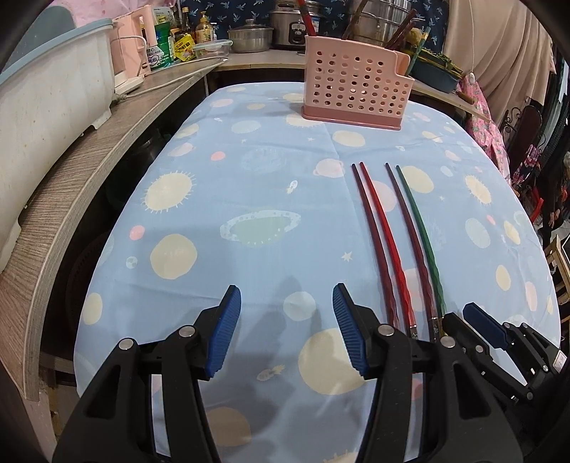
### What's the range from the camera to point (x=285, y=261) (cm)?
Looks like 18.0 centimetres.

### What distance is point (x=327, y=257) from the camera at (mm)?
Somewhere near 183 millimetres.

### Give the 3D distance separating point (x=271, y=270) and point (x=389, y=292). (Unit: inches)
Around 3.9 inches.

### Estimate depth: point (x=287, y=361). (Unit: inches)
It's roughly 5.3 inches from the lens.

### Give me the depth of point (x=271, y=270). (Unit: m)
Point (x=271, y=270) sits about 0.175 metres away.

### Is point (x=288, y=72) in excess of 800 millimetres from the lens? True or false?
false

